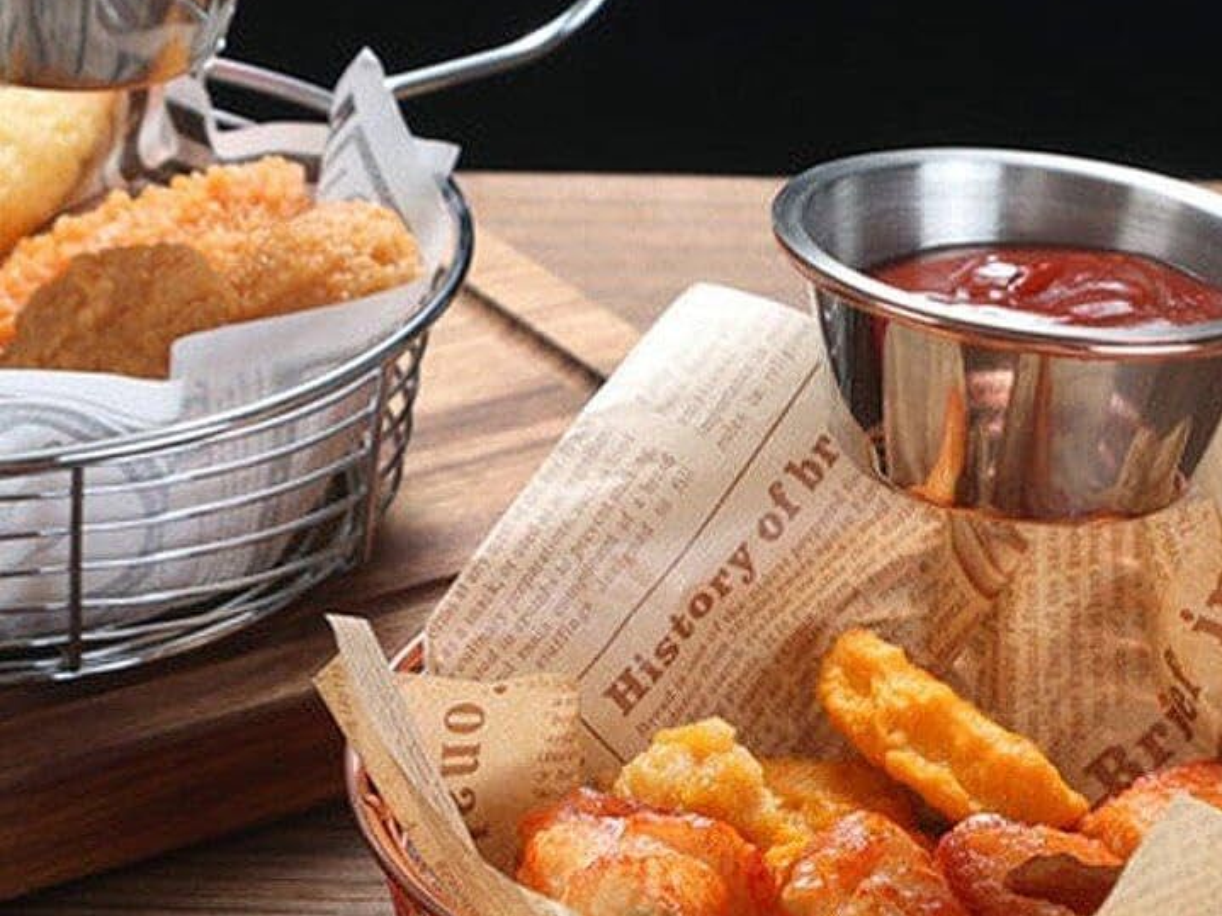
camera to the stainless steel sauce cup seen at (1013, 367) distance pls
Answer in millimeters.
515 millimeters.

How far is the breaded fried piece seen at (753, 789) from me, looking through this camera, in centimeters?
55.8 centimeters.

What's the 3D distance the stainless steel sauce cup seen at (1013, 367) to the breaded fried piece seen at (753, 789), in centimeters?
7.3 centimeters.

